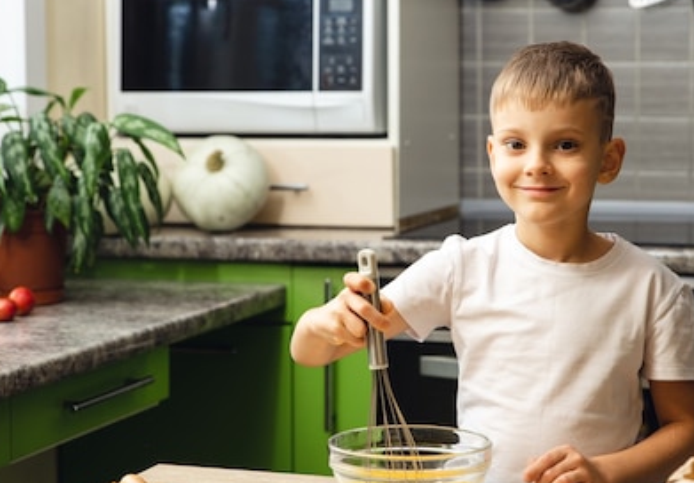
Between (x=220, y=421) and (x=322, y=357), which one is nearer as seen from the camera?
(x=322, y=357)

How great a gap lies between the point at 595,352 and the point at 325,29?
150 centimetres

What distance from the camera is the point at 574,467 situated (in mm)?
1352

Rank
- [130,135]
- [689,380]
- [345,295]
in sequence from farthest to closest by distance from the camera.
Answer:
1. [130,135]
2. [689,380]
3. [345,295]

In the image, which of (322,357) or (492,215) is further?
(492,215)

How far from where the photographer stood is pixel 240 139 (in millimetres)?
3059

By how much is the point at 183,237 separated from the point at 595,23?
1.10 meters

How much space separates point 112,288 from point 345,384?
0.48m

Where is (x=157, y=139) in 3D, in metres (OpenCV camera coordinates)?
(-0.35, -0.19, 2.72)

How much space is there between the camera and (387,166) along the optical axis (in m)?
2.99

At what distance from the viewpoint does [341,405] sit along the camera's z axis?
9.17 ft

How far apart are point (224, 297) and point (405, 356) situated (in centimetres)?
36

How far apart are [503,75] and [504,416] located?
378mm

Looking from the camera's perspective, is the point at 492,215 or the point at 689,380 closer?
the point at 689,380

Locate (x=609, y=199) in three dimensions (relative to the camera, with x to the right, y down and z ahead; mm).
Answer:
(603, -96, 3362)

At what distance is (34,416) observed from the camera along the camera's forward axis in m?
2.11

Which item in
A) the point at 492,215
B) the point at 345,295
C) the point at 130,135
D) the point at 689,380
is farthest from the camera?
the point at 492,215

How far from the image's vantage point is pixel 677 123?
332 centimetres

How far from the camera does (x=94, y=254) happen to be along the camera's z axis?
2.73 meters

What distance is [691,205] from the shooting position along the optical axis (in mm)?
3323

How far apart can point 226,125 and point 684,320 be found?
1602 mm

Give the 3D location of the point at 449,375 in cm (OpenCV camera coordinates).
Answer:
(19, 24, 269)

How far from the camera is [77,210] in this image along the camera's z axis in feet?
8.53
